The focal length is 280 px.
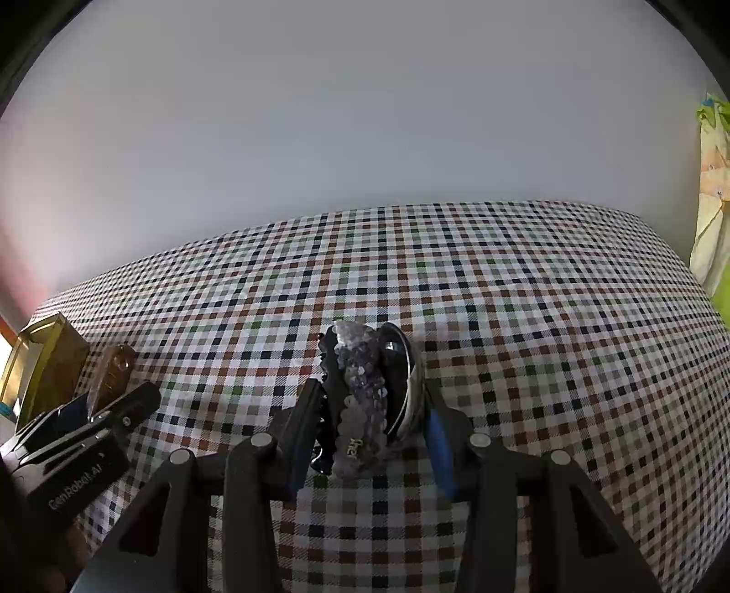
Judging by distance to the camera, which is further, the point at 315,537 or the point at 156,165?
the point at 156,165

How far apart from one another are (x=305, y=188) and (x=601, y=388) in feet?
1.069

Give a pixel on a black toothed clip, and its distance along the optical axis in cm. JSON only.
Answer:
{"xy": [331, 388], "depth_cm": 10.7}

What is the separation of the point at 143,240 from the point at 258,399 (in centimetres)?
28.1

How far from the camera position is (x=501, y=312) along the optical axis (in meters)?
0.163

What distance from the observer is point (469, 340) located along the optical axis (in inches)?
5.97

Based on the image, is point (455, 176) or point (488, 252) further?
point (455, 176)

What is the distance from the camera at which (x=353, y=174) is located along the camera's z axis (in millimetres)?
287

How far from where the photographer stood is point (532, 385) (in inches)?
5.03

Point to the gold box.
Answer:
[44,359]

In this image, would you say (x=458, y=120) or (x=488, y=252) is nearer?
(x=488, y=252)

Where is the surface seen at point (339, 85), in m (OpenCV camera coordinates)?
(-0.030, -0.231, 0.216)

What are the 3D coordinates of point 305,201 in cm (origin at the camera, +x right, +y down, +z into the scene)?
(-7.1, -12.6, 29.8)

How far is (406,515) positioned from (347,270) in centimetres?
16.0

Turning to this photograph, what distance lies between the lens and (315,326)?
0.555 feet

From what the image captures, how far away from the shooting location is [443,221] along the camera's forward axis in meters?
0.237

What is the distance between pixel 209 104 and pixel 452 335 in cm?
30.2

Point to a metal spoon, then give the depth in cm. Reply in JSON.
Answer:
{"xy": [401, 374], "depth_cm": 10.6}

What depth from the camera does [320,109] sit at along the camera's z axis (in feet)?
0.756

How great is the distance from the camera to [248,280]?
0.680ft
